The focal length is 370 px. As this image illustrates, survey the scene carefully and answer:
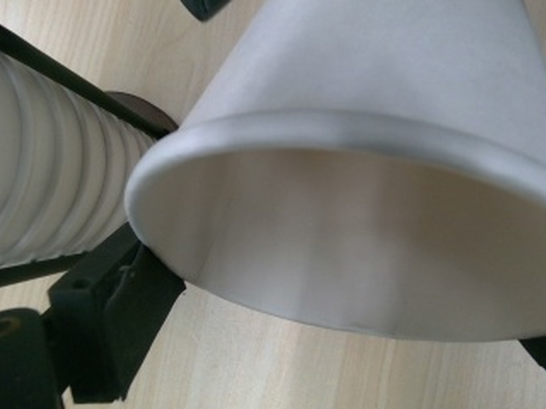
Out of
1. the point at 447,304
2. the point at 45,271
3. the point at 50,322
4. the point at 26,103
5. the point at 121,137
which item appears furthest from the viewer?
the point at 121,137

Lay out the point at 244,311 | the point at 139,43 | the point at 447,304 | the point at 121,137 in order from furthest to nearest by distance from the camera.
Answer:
the point at 139,43
the point at 244,311
the point at 121,137
the point at 447,304

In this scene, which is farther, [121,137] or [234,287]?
[121,137]

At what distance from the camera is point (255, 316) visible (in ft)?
0.683

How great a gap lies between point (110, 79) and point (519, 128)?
0.810 feet

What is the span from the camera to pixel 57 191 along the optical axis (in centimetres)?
13.3

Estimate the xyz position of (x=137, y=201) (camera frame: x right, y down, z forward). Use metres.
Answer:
(-0.020, 0.000, 0.057)

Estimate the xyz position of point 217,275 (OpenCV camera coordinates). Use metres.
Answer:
(-0.014, 0.018, 0.093)

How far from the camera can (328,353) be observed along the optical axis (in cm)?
20.0

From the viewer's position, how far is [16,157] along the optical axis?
0.379 ft

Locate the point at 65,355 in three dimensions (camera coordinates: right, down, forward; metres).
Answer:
(-0.036, 0.026, 0.065)

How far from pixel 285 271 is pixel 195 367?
0.473 ft

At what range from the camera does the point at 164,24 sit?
235mm

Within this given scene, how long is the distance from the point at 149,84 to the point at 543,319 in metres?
0.231

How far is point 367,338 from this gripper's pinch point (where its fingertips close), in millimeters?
113

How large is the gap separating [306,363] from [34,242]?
0.143 metres

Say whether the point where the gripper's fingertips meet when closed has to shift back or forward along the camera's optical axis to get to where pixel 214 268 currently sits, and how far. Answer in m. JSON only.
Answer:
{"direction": "back", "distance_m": 0.021}

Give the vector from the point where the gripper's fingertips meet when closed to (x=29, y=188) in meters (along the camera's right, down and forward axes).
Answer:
(-0.095, -0.012, 0.011)

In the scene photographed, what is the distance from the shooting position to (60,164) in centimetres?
13.3

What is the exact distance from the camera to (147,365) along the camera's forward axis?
8.54 inches

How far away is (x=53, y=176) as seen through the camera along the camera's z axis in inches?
5.15

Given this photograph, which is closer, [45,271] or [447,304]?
[447,304]

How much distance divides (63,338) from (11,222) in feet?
0.249

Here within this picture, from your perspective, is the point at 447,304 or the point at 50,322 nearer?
the point at 50,322

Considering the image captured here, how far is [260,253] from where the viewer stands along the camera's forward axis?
95 mm

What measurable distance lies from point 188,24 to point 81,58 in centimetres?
7.4

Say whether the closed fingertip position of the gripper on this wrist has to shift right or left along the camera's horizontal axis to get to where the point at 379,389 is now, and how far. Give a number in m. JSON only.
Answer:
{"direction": "right", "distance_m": 0.041}
